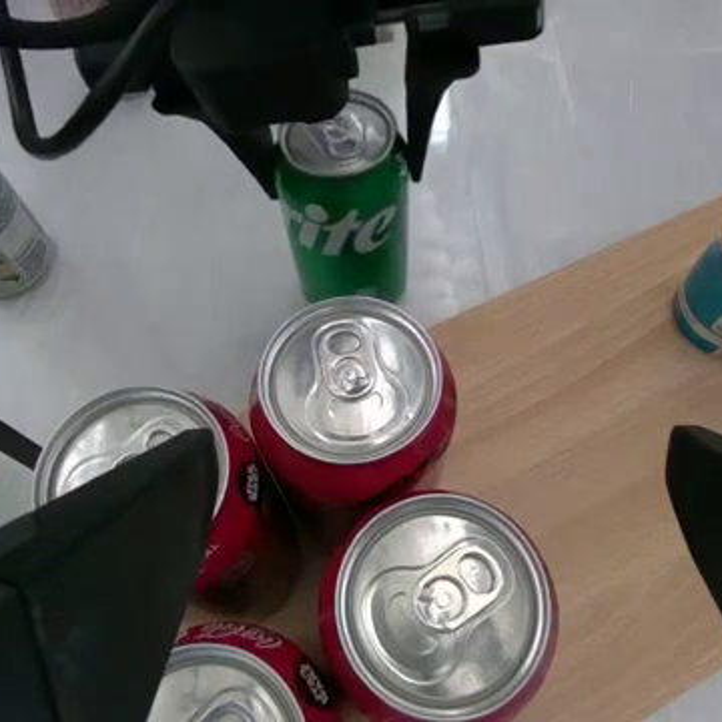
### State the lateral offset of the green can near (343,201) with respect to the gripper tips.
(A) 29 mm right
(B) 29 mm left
B

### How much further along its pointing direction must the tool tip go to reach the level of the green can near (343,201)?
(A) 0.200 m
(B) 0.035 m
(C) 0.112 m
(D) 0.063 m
A

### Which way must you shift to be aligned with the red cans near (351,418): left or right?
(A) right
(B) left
B

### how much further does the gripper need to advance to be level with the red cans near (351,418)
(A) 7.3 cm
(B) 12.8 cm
A

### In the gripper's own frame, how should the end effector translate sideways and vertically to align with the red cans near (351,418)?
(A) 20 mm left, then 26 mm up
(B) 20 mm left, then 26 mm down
B

